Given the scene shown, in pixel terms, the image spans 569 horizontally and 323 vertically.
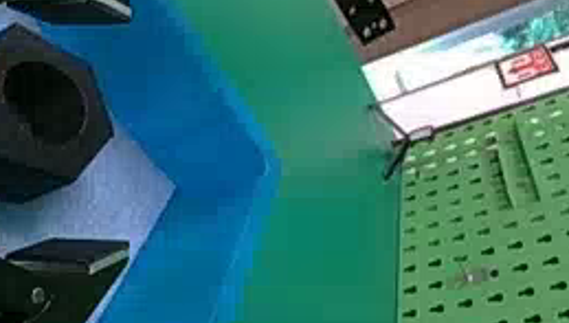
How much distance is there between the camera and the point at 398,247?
0.955 metres

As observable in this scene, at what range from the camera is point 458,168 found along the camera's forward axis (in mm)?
1042

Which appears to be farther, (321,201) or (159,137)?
(321,201)

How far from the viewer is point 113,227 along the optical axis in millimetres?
376

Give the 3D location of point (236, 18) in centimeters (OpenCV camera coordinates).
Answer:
(-7.1, -21.3, 70.6)

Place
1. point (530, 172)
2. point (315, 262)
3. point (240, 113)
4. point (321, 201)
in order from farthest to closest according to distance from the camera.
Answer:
1. point (530, 172)
2. point (321, 201)
3. point (315, 262)
4. point (240, 113)

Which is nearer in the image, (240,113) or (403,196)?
(240,113)

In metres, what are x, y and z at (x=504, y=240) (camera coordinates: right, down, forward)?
(0.396, 0.143, 0.828)

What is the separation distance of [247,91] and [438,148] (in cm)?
64.9

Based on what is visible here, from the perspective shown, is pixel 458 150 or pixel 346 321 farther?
pixel 458 150

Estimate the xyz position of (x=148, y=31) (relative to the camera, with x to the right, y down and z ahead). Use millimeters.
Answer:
(-101, -97, 360)

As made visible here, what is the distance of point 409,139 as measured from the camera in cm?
112.7

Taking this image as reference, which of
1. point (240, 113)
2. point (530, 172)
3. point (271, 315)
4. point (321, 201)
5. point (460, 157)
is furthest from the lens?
point (460, 157)

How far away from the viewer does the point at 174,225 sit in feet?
1.307

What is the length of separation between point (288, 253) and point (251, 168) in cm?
21.1

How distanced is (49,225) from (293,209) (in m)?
0.349

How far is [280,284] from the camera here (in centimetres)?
55.5

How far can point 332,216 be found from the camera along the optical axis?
29.23 inches

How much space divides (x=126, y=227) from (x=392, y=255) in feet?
2.067

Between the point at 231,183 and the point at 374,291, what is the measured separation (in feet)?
1.508

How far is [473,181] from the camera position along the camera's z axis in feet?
3.228

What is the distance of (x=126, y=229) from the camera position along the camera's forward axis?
0.387 meters

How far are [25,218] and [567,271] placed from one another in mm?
743
